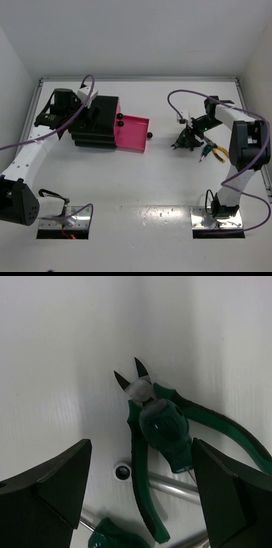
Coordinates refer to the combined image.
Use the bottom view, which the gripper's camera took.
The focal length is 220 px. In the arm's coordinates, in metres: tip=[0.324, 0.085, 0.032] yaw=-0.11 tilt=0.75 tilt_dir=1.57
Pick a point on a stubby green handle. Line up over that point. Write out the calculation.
Stubby green handle: pixel (166, 432)
Where the gripper would land: (144, 437)
Gap right in the image ~ 0.017 m
Gap up in the image ~ 0.010 m
Image right, in the arm's axes = (cos(yaw), sin(yaw)) = (cos(-0.11), sin(-0.11)) = (0.994, -0.110)
Image up, in the arm's axes = (-sin(yaw), cos(yaw)) = (0.110, 0.994)
Move = gap right * image right + gap up * image up = 0.017 * (0.994, -0.110) + 0.010 * (0.110, 0.994) = (0.018, 0.008) m
Goal = tip + move = (0.324, 0.085) + (0.018, 0.008) = (0.342, 0.093) m
Distance to move = sqrt(0.018**2 + 0.008**2) = 0.01970 m
Already lined up (within 0.02 m)? 0.01970 < 0.02, so yes
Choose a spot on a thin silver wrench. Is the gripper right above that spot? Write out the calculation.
Thin silver wrench: pixel (177, 484)
Where the gripper would land: (144, 437)
Gap right in the image ~ 0.028 m
Gap up in the image ~ -0.045 m
Image right, in the arm's axes = (cos(yaw), sin(yaw)) = (cos(-0.11), sin(-0.11)) = (0.994, -0.110)
Image up, in the arm's axes = (-sin(yaw), cos(yaw)) = (0.110, 0.994)
Move = gap right * image right + gap up * image up = 0.028 * (0.994, -0.110) + (-0.045) * (0.110, 0.994) = (0.023, -0.048) m
Goal = tip + move = (0.324, 0.085) + (0.023, -0.048) = (0.347, 0.037) m
Distance to move = sqrt(0.023**2 + (-0.048)**2) = 0.053 m
Lined up (within 0.02 m)? 0.053 >= 0.02, so no
